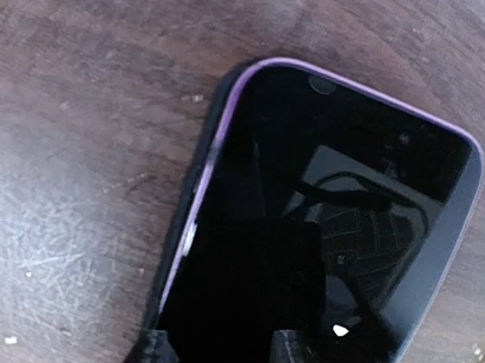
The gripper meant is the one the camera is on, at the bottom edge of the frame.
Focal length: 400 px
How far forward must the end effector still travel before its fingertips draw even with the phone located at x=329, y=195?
about 1.4 centimeters
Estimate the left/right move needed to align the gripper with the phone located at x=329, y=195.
2.5 centimeters right
